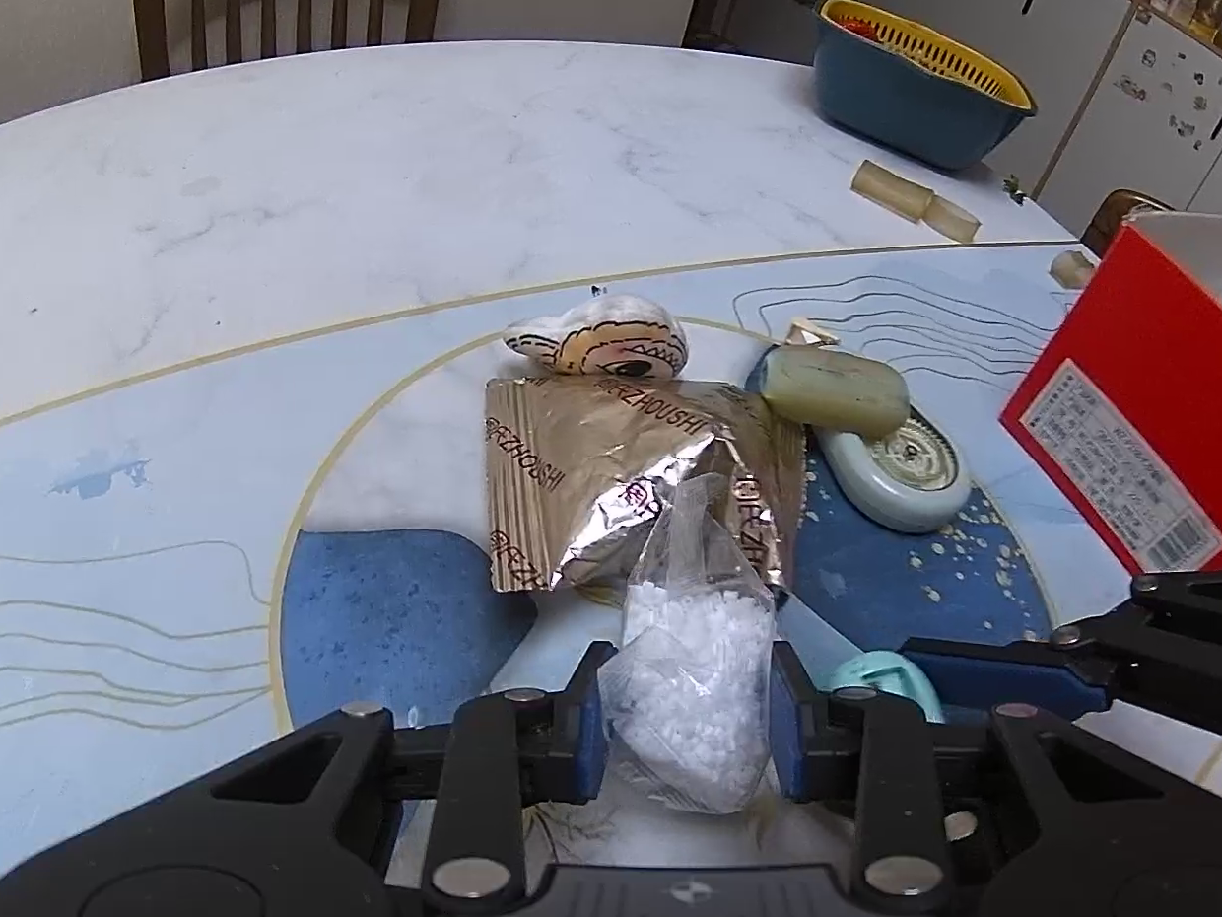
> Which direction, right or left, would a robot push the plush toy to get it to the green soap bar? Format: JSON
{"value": "right"}
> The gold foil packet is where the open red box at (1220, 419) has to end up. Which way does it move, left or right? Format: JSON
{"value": "left"}
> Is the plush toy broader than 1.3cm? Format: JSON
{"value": true}
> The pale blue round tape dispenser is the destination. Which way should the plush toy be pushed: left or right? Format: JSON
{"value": "right"}
